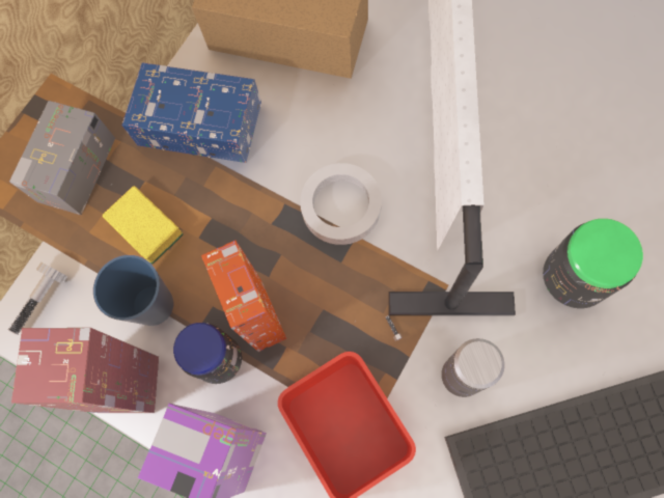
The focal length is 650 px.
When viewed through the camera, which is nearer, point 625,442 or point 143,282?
point 625,442

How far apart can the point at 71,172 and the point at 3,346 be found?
24.5cm

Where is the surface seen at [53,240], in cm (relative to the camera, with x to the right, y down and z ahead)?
(-38.4, -1.2, 89.2)

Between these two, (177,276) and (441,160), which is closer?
(441,160)

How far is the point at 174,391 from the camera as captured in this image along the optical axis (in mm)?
824

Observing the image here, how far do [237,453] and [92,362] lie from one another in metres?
0.17

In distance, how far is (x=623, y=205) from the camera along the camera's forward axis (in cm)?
86.5

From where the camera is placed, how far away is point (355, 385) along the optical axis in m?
0.81

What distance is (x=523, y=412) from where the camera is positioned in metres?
0.80

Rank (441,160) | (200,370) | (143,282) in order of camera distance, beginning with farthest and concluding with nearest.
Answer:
(143,282), (441,160), (200,370)

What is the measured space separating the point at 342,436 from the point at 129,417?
0.27 metres

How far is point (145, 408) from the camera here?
30.88 inches

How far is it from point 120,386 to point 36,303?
0.23 meters

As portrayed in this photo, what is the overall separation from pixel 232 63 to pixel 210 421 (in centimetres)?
55.5

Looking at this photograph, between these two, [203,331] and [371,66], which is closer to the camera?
[203,331]

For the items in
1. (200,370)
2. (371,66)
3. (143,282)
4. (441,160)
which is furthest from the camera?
(371,66)

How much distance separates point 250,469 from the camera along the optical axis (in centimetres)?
77.3

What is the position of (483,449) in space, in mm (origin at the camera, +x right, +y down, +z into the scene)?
(181, 239, 771)

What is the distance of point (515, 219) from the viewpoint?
867 millimetres

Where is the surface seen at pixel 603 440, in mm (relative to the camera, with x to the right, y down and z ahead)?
(320, 226, 765)

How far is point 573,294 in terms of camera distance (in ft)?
2.55

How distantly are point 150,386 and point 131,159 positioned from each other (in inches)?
12.87

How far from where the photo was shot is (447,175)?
746 millimetres
